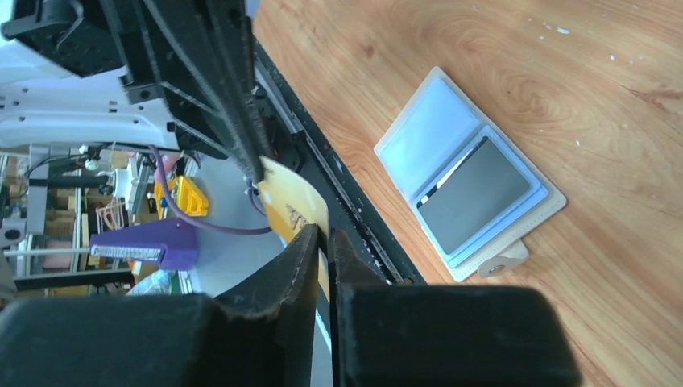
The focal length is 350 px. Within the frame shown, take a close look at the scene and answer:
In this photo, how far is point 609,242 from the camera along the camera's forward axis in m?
0.206

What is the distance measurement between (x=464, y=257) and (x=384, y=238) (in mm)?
97

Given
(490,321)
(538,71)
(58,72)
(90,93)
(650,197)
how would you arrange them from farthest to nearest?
(90,93), (58,72), (538,71), (650,197), (490,321)

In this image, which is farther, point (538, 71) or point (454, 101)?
point (454, 101)

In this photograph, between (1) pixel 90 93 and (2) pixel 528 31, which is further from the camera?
(1) pixel 90 93

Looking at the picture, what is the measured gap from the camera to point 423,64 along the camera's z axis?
0.325m

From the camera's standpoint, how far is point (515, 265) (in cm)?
23.1

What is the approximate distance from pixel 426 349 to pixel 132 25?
204 millimetres

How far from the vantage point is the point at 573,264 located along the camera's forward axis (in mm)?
220

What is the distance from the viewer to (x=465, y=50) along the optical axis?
0.956 ft

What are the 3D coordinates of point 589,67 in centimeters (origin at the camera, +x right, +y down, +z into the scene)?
(16.2, -8.0, 22.0)

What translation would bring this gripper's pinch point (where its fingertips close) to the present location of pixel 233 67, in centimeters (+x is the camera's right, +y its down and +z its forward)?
(-4.6, -8.0, 2.3)

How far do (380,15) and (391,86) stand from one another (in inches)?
3.40

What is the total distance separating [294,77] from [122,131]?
23.8cm

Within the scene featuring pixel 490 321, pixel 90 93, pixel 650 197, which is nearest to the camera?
pixel 490 321

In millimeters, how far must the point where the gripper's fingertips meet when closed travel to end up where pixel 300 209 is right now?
19

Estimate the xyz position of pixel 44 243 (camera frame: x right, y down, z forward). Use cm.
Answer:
(-339.6, 60.5, 396.0)

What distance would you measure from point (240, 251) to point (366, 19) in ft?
1.396

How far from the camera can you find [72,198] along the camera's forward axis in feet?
13.571

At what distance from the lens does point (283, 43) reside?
54.0 cm

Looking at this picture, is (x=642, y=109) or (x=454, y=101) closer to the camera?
(x=642, y=109)

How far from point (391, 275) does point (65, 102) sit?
1.335 ft

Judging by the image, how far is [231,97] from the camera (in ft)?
0.560

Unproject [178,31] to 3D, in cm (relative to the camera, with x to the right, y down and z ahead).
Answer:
(-7.4, -7.4, 15.9)

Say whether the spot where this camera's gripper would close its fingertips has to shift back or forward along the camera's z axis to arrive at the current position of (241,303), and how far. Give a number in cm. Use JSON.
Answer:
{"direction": "back", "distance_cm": 10.9}

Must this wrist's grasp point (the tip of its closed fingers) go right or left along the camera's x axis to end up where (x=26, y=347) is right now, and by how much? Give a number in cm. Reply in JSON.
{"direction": "left", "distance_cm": 2.2}

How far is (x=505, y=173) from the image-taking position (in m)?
0.249
